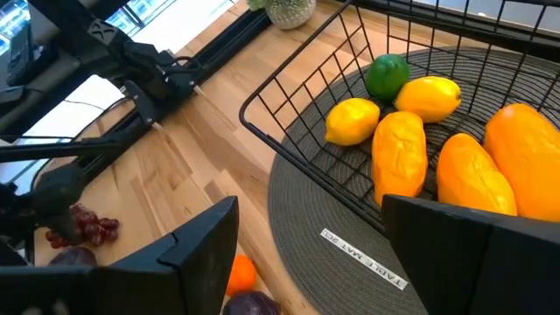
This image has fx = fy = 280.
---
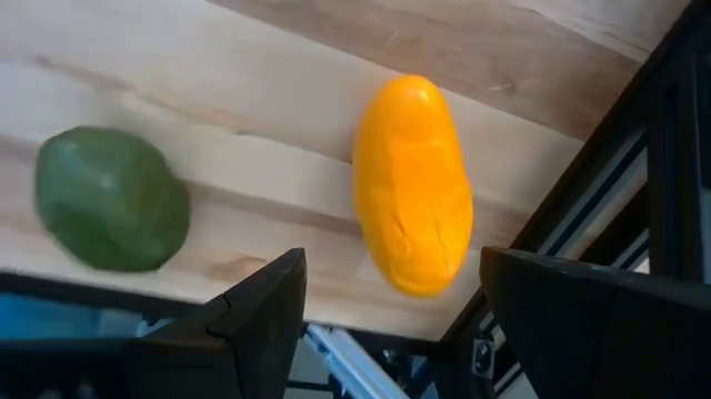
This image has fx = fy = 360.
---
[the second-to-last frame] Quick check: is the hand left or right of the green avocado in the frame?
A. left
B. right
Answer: A. left
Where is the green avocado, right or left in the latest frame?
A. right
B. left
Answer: B. left
